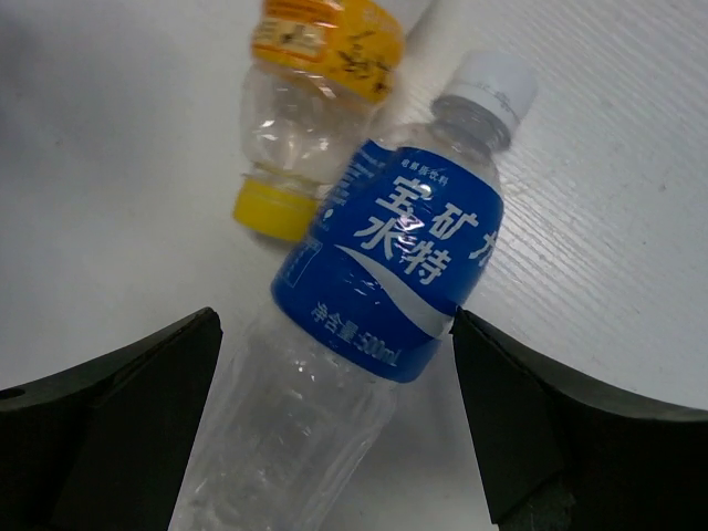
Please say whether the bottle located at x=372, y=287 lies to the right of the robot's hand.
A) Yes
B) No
A
